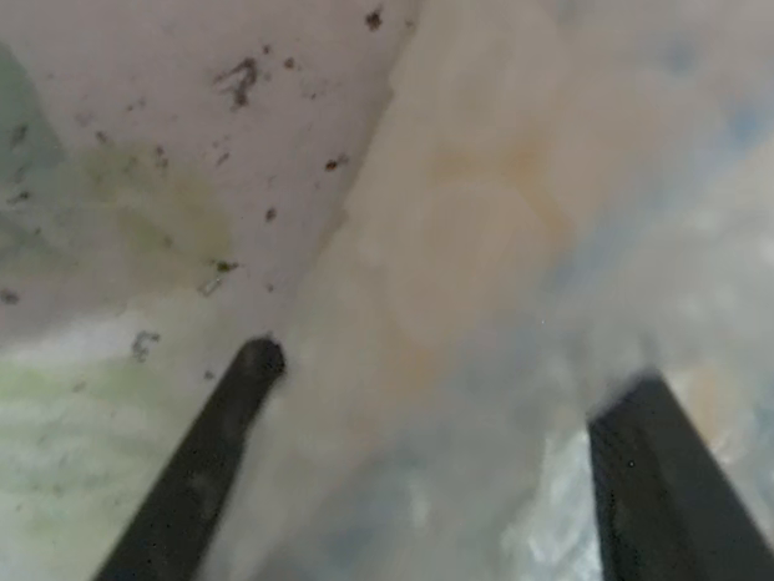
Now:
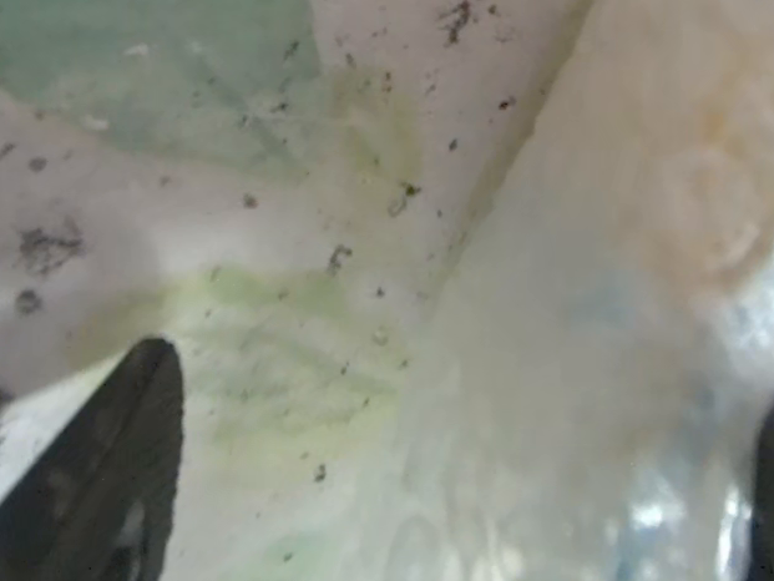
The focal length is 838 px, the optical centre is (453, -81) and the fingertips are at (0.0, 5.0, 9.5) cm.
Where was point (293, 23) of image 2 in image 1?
[14, 107]
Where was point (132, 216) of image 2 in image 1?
out of view
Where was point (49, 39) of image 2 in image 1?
out of view
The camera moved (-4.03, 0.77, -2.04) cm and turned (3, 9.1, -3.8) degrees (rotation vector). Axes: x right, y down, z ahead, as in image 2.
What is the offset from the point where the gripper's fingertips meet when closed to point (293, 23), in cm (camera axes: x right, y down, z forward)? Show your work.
Match in image 1: (14, 107)
Lens distortion: small
Corrected for the turn = (14, 107) rotated by (-3, -9.1, 3.8) degrees = (-195, 139)
Disparity in x = -195 - 293 = -488 px
Pixels from centre = -195 - 453 = -648 px
Depth = (focal length * move right - pixels from centre * move ahead) / disparity = (838 * (-4.03) - (-648) * (-2.04)) / (-488) = (-3377.14 - 1321.92) / (-488) = -4699.06 / (-488) = 9.6 cm
Right of the camera = (x - centre x) * depth / focal length = (293 - 453) * 9.6 / 838 = -1.8 cm
Down from the camera = (y - centre y) * depth / focal length = (23 - (-81)) * 9.6 / 838 = 1.2 cm
Offset = (right, down, depth) - fingertips = (-1.8, 1.2, 9.6) - (0.0, 5.0, 9.5) = (-1.8, -3.8, 0.1) cm
Would the fingertips close on that exact spot? no
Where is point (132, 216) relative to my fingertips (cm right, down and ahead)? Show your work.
Match in image 1: out of view, so can't triangulate
Depth ≈ 9.4 cm
Right of the camera ≈ -3.6 cm
Down from the camera ≈ 3.1 cm
Offset = (right, down, depth) - fingertips = (-3.6, 3.1, 9.4) - (0.0, 5.0, 9.5) = (-3.6, -1.9, -0.1) cm
Would the fingertips close on that exact spot? no
